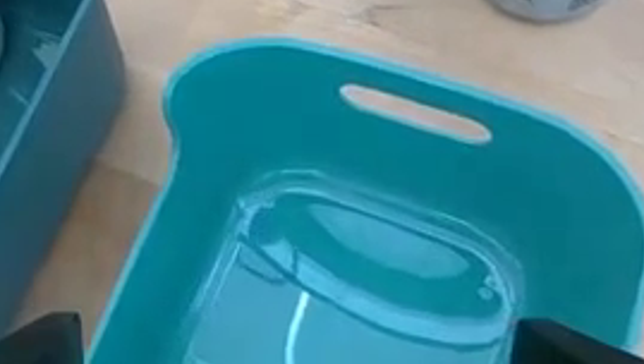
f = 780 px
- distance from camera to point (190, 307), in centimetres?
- 28.5 centimetres, roughly.
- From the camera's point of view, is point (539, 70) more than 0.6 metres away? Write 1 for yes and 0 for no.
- 0
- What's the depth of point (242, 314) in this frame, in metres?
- Somewhere near 0.286 metres.
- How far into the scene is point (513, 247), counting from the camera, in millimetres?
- 281 millimetres or so.
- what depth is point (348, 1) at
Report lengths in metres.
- Roughly 0.325 metres from the viewpoint.
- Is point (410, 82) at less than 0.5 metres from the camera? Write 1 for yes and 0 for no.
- 1
